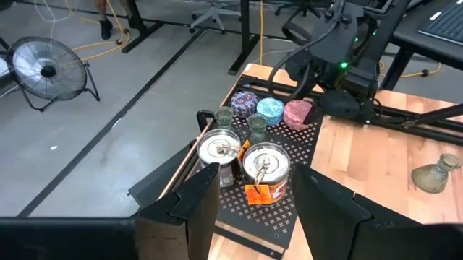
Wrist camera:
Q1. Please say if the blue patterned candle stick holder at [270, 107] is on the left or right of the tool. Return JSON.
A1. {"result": "right"}

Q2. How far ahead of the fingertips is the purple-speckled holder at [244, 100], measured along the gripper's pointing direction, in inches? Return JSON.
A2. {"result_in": 17.4}

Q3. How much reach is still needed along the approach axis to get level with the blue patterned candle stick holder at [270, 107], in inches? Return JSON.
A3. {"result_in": 16.5}

